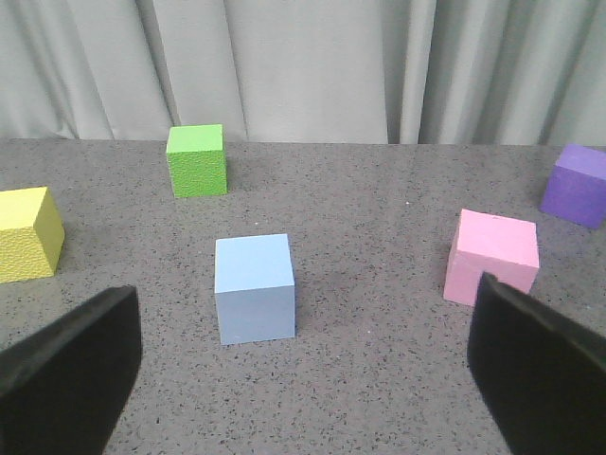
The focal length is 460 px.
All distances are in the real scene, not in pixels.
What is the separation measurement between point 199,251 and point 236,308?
0.129 meters

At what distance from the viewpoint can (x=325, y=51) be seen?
58.0cm

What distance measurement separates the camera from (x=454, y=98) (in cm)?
63.3

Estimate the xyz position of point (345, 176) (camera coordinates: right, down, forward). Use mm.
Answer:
(52, -37, 578)

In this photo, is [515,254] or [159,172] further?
[159,172]

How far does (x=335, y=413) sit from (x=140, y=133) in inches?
18.51

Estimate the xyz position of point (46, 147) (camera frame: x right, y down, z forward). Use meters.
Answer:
(-0.347, -0.080, 0.632)

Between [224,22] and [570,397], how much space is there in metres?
0.556

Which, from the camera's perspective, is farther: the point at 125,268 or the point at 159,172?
the point at 159,172

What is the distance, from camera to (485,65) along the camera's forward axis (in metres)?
0.616

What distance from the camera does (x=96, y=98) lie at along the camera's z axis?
625 millimetres

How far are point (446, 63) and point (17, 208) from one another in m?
0.523

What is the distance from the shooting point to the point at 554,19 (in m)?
0.558

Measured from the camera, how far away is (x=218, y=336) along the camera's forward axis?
1.252 feet

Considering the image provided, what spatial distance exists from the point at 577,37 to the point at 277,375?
21.96 inches

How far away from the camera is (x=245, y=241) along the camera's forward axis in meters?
0.385

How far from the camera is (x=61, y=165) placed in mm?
594

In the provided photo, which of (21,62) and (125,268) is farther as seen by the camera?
(21,62)

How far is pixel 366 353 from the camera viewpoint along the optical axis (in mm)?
370

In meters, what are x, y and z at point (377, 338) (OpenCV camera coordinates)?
(0.060, 0.108, 0.381)

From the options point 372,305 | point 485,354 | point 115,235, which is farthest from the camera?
point 115,235

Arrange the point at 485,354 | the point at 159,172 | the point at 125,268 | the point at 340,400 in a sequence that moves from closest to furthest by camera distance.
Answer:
the point at 485,354
the point at 340,400
the point at 125,268
the point at 159,172

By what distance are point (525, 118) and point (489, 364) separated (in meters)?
0.624
